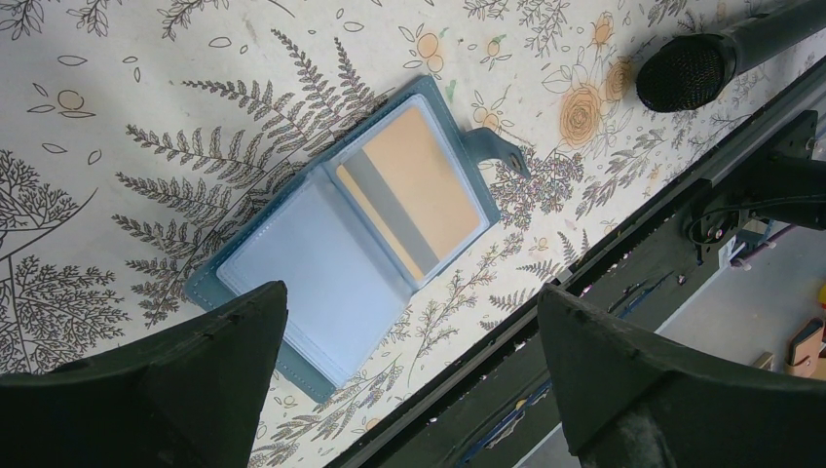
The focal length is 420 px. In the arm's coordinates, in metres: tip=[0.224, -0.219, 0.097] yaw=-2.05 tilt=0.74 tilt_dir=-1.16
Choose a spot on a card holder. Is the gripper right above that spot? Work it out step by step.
Card holder: pixel (342, 170)
Where the gripper would land: (338, 235)
Error right in the image ≈ 0.004 m
Error up in the image ≈ 0.033 m
Image right, in the arm's axes = (cos(yaw), sin(yaw)) = (cos(-2.05), sin(-2.05)) = (-0.461, -0.887)
Image up, in the arm's axes = (-sin(yaw), cos(yaw)) = (0.887, -0.461)
Move = error right · image right + error up · image up = 0.004 · (-0.461, -0.887) + 0.033 · (0.887, -0.461) = (0.027, -0.019) m
New position = tip + move = (0.224, -0.219) + (0.027, -0.019) = (0.251, -0.238) m
Distance to move = √(0.027² + (-0.019)²) = 0.033 m
Lined up (within 0.02 m)? 0.033 ≥ 0.02, so no
